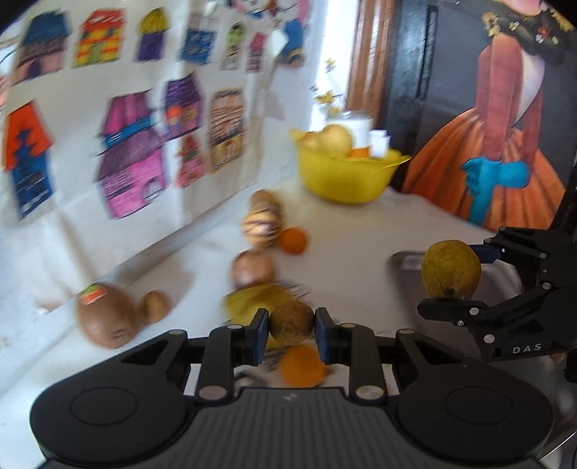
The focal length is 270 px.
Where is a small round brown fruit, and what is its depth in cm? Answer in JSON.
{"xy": [292, 322], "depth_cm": 13.1}
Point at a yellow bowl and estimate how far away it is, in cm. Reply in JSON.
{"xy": [342, 173], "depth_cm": 40.2}
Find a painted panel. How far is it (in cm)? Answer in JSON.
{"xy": [497, 144], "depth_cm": 57.3}
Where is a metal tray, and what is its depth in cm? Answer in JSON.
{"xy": [407, 259], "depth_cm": 32.8}
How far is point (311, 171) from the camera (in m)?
0.44
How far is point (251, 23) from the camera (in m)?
0.25
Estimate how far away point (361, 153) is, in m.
0.42
